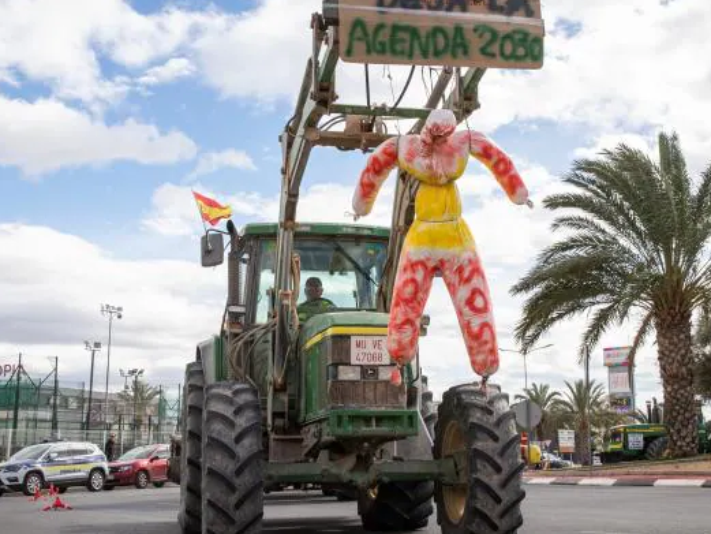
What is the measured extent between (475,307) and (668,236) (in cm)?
1668

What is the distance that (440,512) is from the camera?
813 centimetres

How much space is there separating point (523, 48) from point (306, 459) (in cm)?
389

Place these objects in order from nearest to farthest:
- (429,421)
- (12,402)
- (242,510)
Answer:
(242,510) < (429,421) < (12,402)

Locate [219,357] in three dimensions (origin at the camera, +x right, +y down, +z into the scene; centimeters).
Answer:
(-141, 93, 1006)

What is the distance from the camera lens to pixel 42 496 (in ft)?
83.4

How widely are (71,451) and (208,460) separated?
2221 centimetres

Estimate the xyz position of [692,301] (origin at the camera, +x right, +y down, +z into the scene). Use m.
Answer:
(8.48, 0.86, 24.24)

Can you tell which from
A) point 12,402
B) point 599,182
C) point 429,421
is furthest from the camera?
point 12,402

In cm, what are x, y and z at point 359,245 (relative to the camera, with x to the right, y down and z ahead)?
(4, -22, 976)

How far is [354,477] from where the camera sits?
7.73 m

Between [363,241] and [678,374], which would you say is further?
[678,374]

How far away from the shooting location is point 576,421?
6505cm

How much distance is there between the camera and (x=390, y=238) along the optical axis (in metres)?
9.18

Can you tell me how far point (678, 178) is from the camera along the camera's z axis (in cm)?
2357

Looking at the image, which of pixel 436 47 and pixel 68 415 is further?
pixel 68 415

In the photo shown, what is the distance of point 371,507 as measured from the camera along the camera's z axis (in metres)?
10.2

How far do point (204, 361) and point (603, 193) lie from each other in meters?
15.1

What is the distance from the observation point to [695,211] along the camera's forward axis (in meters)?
23.5

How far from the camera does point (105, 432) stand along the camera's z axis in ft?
126

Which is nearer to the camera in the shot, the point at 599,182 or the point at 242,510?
the point at 242,510

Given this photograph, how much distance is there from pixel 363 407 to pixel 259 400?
1.01 metres

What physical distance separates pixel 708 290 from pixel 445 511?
17979mm
